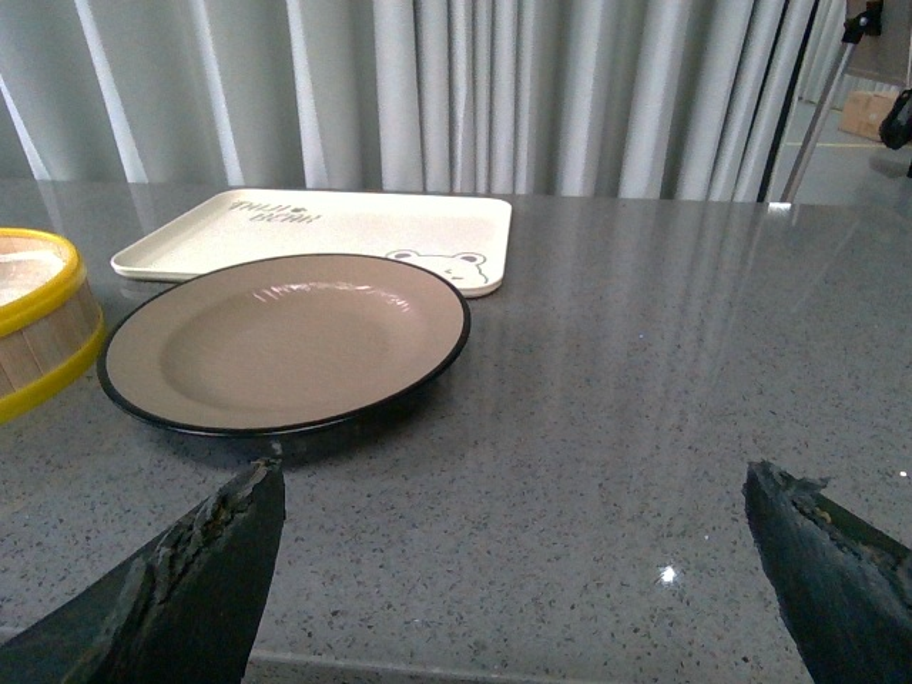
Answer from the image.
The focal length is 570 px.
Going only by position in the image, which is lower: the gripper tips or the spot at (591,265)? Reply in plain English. In the image, the gripper tips appear lower than the spot at (591,265).
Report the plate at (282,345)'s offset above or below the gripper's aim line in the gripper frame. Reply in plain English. It's 124 mm down.
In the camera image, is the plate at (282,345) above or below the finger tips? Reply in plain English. The plate at (282,345) appears above the finger tips in the camera image.
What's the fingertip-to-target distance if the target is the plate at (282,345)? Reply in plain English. About 319 mm from the plate at (282,345).
